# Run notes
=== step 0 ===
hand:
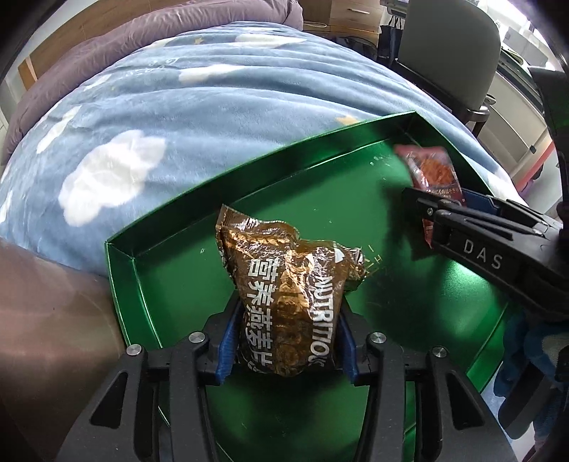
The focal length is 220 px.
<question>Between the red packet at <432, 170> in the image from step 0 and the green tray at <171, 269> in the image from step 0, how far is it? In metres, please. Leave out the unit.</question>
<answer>0.206</answer>
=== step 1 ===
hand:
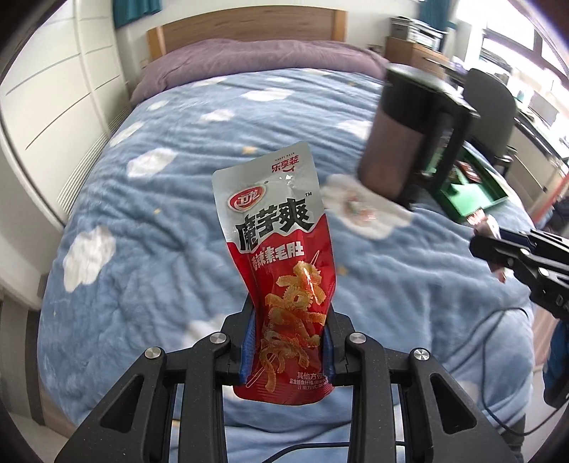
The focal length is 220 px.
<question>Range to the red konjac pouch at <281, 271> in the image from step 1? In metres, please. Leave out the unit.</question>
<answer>0.098</answer>
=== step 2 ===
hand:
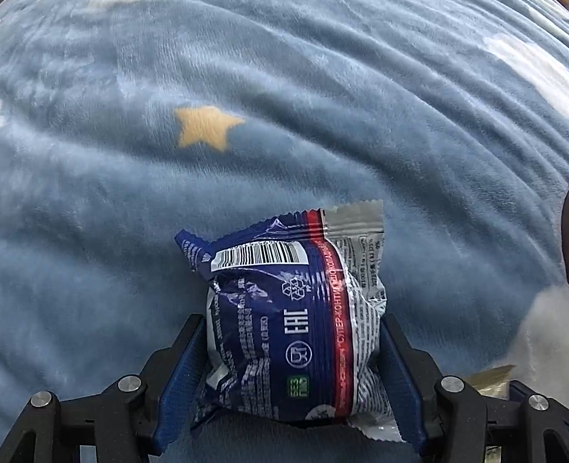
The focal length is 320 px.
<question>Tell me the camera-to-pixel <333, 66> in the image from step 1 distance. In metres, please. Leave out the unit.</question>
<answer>0.930</answer>
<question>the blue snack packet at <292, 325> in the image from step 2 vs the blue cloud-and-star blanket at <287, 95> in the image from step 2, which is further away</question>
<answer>blue cloud-and-star blanket</answer>
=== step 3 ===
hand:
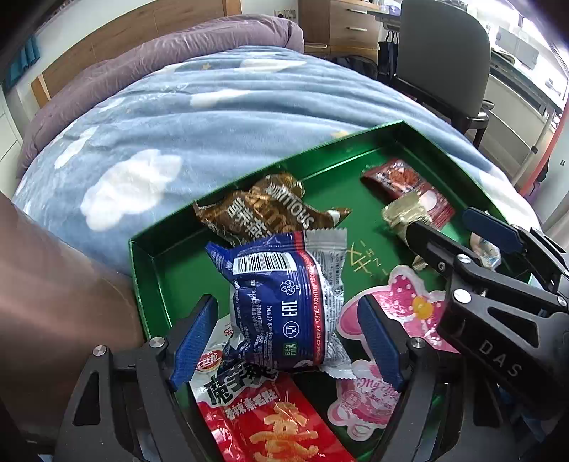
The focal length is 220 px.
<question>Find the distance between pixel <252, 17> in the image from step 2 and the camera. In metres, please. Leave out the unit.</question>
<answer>0.197</answer>
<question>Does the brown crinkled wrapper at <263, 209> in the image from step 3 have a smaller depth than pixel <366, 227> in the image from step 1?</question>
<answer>yes</answer>
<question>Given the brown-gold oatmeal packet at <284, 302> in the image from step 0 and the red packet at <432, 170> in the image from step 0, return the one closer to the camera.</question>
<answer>brown-gold oatmeal packet</answer>
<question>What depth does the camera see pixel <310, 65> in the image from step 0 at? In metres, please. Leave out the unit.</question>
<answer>0.255</answer>
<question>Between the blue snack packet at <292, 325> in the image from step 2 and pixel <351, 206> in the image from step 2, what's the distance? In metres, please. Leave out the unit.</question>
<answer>0.043</answer>
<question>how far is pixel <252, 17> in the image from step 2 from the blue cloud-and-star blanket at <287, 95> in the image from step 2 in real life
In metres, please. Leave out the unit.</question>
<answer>0.098</answer>
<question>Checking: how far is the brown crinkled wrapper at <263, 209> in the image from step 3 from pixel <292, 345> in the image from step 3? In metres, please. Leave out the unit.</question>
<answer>0.078</answer>
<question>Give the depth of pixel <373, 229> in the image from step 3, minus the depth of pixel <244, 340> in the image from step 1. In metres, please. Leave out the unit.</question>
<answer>0.089</answer>
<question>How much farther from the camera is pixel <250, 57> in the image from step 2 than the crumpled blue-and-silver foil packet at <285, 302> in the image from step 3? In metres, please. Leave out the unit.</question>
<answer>0.079</answer>
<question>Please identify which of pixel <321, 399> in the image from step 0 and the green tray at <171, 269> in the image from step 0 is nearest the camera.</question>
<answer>pixel <321, 399> in the image from step 0</answer>
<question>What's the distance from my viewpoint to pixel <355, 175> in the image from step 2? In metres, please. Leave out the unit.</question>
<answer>0.141</answer>
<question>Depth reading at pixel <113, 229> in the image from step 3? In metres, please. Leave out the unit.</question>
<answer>0.172</answer>
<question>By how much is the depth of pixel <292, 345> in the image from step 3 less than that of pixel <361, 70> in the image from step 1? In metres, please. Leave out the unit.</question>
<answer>0.864</answer>
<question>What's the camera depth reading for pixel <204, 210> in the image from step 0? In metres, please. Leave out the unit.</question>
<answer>0.144</answer>
